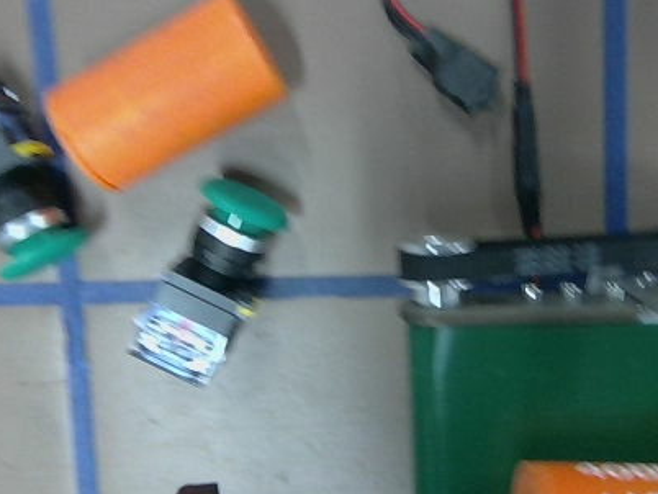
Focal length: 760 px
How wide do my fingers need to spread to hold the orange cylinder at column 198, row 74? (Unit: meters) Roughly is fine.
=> 0.05
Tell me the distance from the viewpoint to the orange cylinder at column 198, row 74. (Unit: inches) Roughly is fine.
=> 11
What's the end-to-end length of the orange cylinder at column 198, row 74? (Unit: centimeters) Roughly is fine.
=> 8
